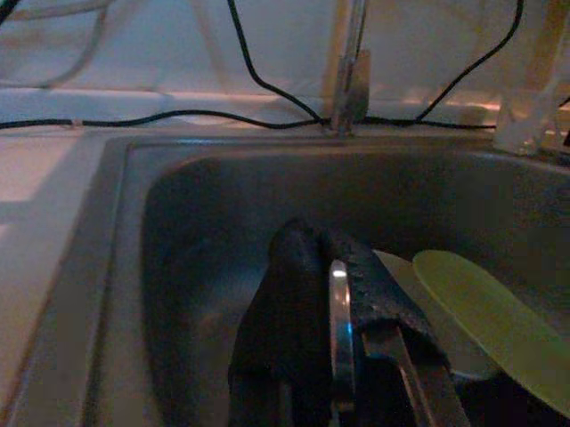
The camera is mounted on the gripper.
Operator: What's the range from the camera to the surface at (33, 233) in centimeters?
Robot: 18.6 centimeters
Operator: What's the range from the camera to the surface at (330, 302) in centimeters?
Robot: 6.5 centimeters
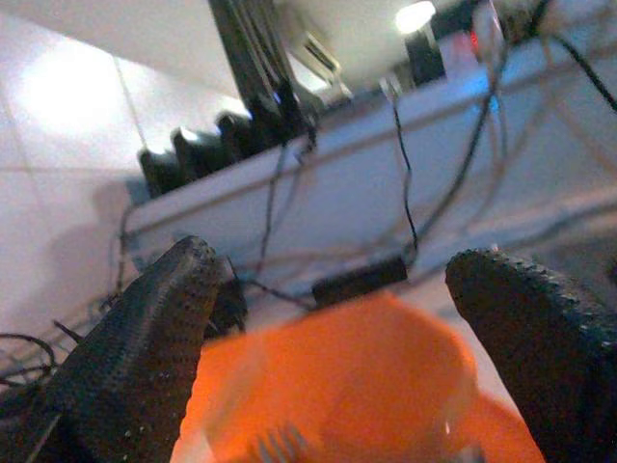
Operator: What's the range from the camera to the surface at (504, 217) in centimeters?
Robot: 51.0 centimeters
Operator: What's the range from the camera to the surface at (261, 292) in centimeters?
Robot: 61.1 centimeters
